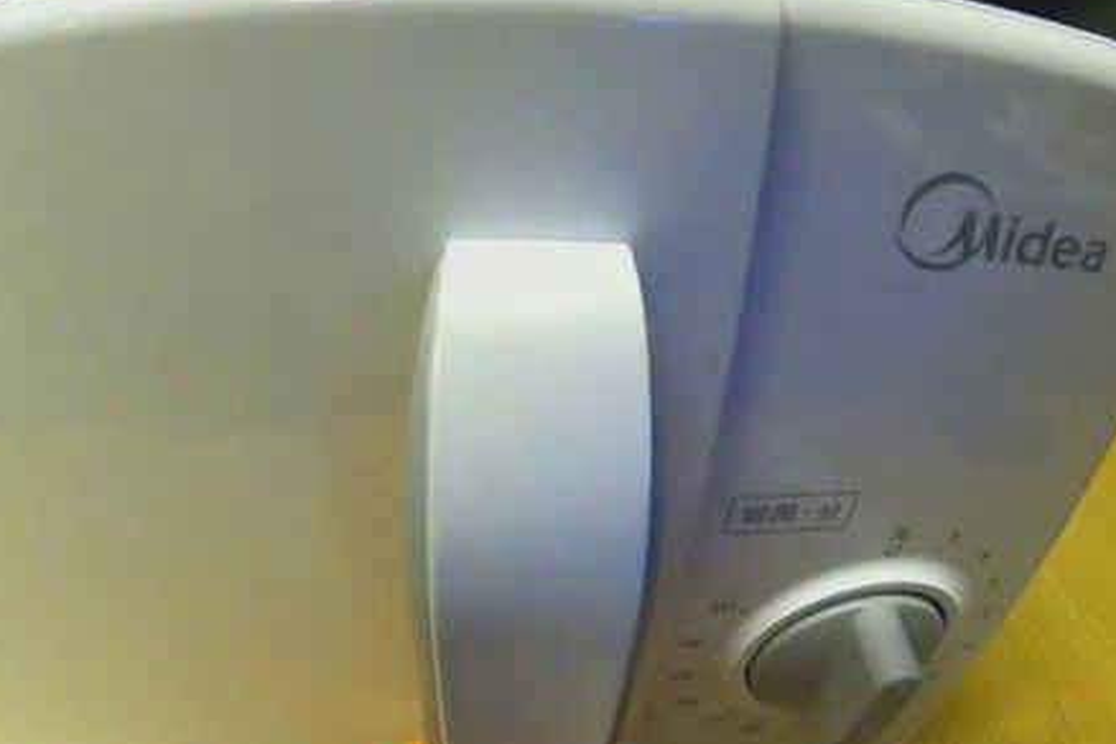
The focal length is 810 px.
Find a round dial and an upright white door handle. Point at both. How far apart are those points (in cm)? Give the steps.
Round dial: at (847, 656), depth: about 12.1 cm
Upright white door handle: at (536, 498), depth: about 7.2 cm
Difference across the image: about 6.5 cm
Depth difference = 12.1 - 7.2 = 4.9 cm
Straight-line distance = sqrt(difference across the image^2 + depth difference^2) = sqrt(6.5^2 + 4.9^2) = 8.1 cm
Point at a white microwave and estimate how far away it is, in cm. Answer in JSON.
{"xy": [108, 370], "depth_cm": 9.2}
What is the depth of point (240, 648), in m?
0.13
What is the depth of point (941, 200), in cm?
8.0
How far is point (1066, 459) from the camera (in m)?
0.10
